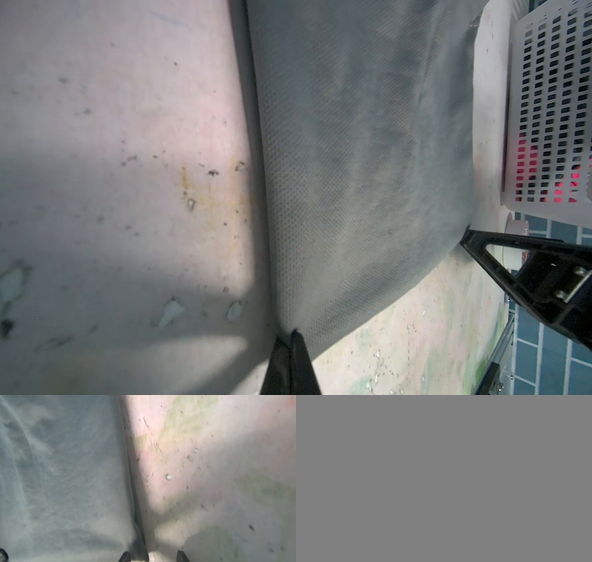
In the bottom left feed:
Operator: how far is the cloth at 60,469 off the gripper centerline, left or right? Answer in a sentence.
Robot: The left-right offset of the cloth at 60,469 with respect to the end effector is 8.4 centimetres left.
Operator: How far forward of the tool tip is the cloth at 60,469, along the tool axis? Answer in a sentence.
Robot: Moving straight along its axis, the tool tip reaches the level of the cloth at 60,469 after 5.8 centimetres.
